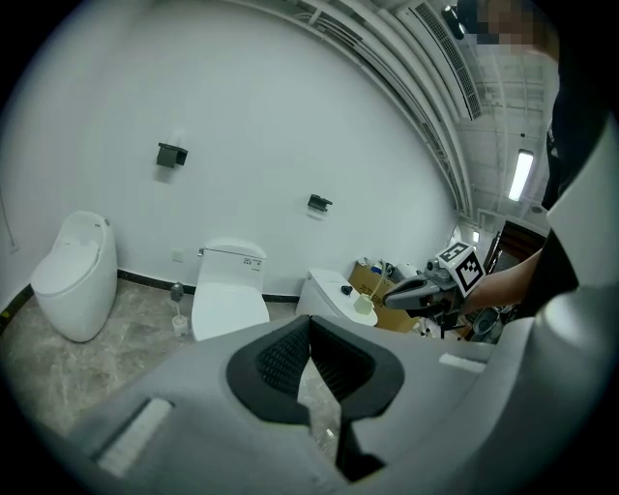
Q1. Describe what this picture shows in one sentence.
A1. A fisheye view from a gripper shows a room with toilets lined up along a plain wall, while a person on the right holds another gripper device with a black-and-white marker on it.

Q2. Say the depth of the surface at (x=403, y=129). Report lengths in m.
A2. about 1.338 m

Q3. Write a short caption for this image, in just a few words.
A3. Gripper view of toilets along a wall

Q4. Distance of the surface at (x=412, y=197) from the lens? Report lengths in m.
A4. about 1.817 m

Q5. How far from the camera would you say the toilet at (x=229, y=303) is? Report lengths in m.
A5. about 0.636 m

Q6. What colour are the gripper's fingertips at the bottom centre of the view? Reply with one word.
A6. Black

